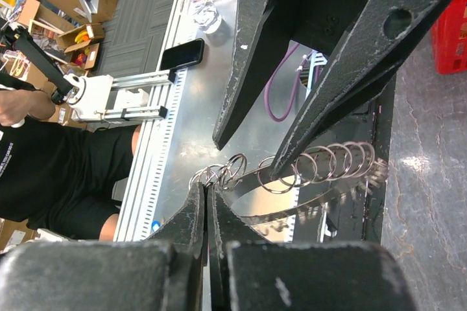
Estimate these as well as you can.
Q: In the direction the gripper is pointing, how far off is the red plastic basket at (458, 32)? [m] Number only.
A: 0.256
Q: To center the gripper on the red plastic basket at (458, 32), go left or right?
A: right
